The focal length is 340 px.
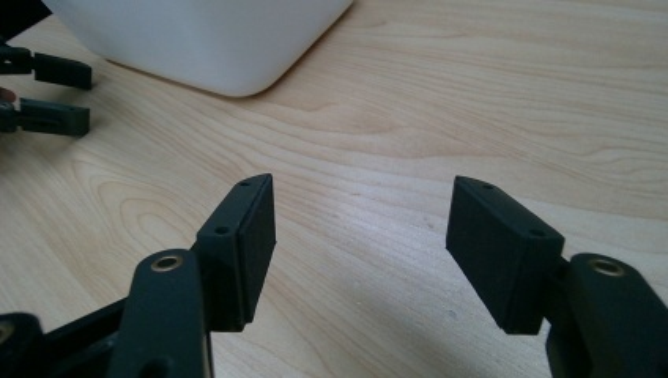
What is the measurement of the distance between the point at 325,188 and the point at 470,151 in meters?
0.08

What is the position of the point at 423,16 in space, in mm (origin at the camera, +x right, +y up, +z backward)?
(70, 134, -265)

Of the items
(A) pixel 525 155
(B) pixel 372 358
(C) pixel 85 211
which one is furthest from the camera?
(C) pixel 85 211

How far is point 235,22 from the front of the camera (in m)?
0.20

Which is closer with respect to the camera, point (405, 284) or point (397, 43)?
point (405, 284)

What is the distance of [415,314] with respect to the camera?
141mm

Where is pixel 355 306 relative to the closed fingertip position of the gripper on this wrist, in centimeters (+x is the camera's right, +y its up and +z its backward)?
(0.1, -4.4, -3.6)

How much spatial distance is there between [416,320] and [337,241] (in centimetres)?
5.1

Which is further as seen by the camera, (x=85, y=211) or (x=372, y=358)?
(x=85, y=211)

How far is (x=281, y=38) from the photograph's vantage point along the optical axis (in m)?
0.23

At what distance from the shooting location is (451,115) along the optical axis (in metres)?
0.20

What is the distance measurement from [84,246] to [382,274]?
17.7cm

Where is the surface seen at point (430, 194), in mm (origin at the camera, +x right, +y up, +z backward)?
(49, -3, -173)

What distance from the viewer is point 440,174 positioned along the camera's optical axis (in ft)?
0.59

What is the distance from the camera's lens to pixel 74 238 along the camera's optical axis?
20.7 centimetres

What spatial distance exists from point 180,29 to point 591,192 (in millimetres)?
235

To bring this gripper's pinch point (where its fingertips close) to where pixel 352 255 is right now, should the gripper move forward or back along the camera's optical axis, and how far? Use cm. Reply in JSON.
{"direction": "forward", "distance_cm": 5.0}

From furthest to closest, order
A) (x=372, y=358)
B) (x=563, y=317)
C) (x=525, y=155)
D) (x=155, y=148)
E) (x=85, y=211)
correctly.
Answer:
(x=155, y=148) → (x=85, y=211) → (x=525, y=155) → (x=372, y=358) → (x=563, y=317)

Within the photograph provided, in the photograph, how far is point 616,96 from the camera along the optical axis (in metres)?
0.18

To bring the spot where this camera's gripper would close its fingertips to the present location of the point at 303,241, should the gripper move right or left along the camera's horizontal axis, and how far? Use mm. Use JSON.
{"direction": "left", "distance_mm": 24}

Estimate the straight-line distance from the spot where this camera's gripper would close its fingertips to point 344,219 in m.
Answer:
0.06

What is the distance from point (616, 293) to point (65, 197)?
289 millimetres

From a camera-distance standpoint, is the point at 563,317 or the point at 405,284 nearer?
the point at 563,317

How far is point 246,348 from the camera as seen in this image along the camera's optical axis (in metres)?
0.15

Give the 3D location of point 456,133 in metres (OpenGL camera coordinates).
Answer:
(0.069, 0.031, -0.192)

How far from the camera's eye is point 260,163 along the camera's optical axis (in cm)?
21.1

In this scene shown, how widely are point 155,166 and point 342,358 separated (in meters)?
0.18
